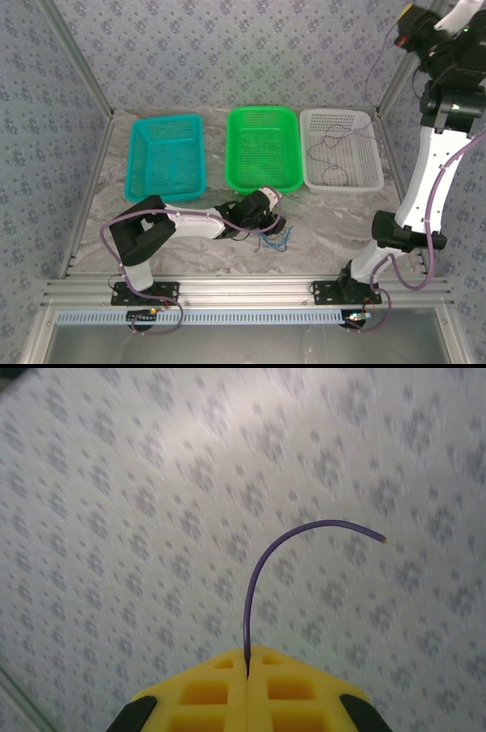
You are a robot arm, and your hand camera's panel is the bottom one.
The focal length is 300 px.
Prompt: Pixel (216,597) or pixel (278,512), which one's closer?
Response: pixel (278,512)

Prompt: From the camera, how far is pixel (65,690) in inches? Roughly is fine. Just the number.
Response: 31

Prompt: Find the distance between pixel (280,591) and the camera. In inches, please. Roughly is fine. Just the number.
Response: 20

